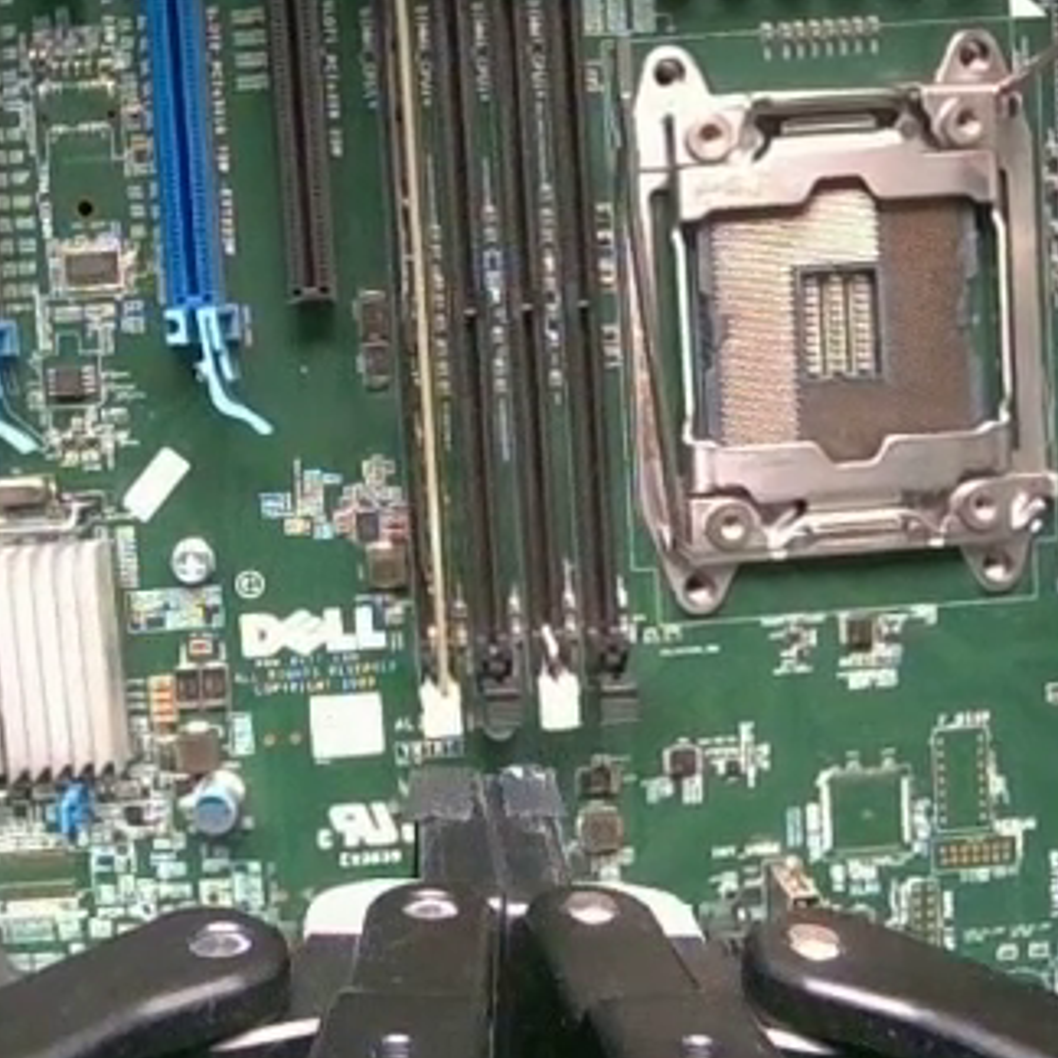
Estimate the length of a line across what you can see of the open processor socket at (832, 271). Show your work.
Actual span ≈ 8.3 cm
Edge pixels: (821, 92), (851, 551)
Span in the image = √((851 - 821)² + (551 - 92)²) = 460 px
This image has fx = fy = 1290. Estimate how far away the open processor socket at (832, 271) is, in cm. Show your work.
Distance = focal length · actual span / span in the image = 1290 · 8.3 / 460 = 23.3 cm
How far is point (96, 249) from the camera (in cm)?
23.4
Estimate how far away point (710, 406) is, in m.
0.234
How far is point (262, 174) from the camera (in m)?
0.233
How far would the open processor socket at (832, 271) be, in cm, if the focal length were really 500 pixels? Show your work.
Distance = focal length · actual span / span in the image = 500 · 8.3 / 460 = 9.0 cm
